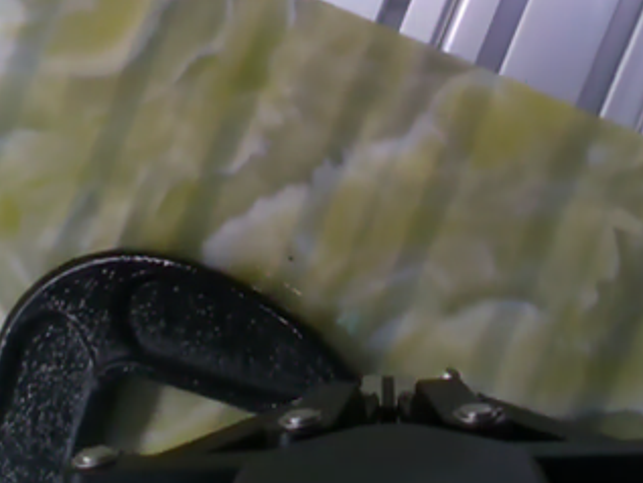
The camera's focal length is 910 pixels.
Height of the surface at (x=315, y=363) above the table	1.8 centimeters
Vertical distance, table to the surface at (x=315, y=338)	1.5 centimeters
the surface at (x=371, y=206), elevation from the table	0.0 centimeters
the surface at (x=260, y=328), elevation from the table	1.6 centimeters
